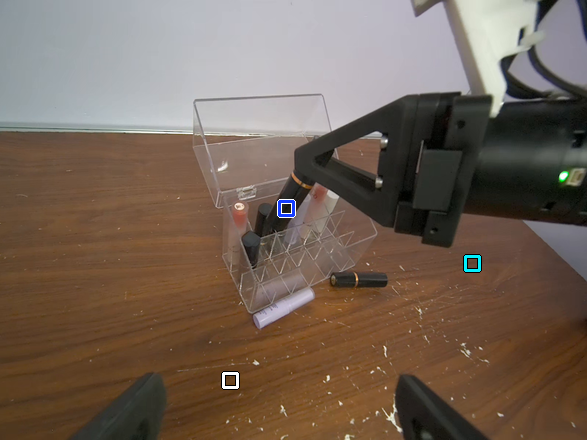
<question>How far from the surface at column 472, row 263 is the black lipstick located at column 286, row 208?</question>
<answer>414mm.</answer>
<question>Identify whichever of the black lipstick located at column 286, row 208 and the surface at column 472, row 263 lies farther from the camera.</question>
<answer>The surface at column 472, row 263.</answer>
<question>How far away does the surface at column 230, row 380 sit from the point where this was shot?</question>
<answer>238mm.</answer>
